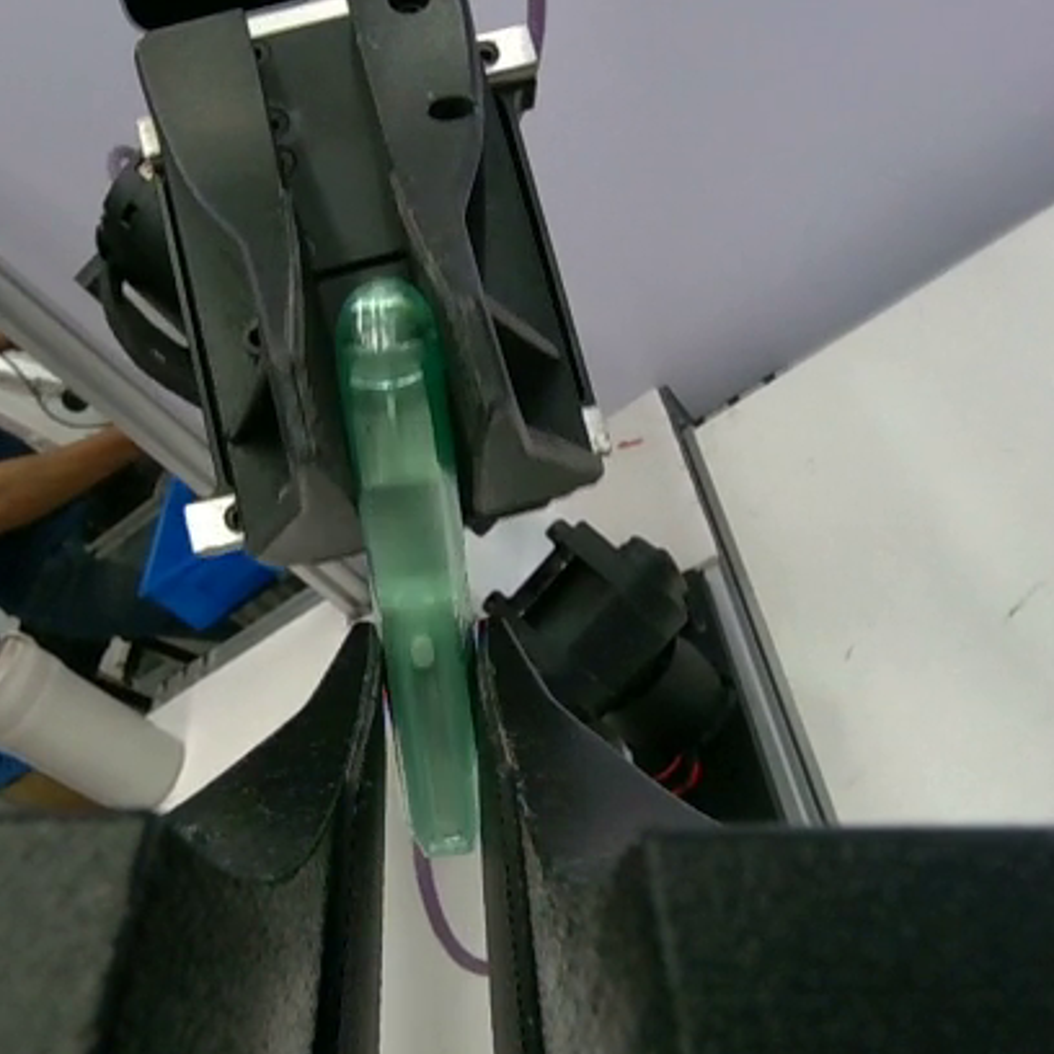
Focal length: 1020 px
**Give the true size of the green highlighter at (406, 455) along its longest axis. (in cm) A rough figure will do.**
7 centimeters

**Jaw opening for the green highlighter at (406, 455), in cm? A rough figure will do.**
1 centimeter

